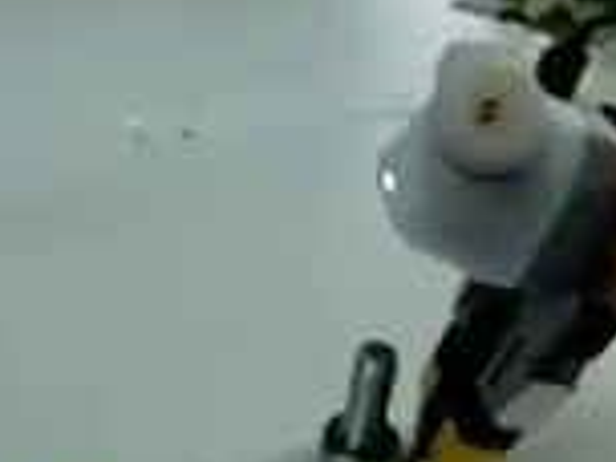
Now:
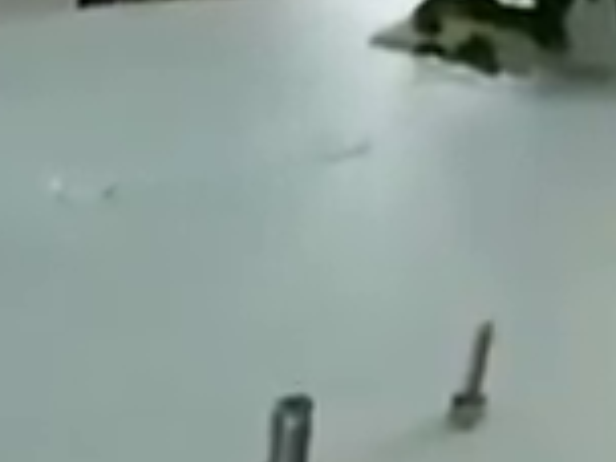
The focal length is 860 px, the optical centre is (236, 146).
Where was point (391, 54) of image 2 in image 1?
[473, 18]
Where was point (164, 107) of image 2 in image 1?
[241, 57]
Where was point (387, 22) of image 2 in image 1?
out of view
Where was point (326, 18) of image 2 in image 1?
out of view
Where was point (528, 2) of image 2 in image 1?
out of view
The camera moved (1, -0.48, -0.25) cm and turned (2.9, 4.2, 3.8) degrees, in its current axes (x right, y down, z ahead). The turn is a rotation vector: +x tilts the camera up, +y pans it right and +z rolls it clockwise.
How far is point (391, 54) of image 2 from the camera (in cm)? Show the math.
In image 1: (473, 18)
Lens distortion: too large to triangulate
Depth by eye ≈ 108.8 cm
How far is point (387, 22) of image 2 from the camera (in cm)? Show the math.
In image 1: out of view, so can't triangulate
Depth by eye ≈ 124.8 cm
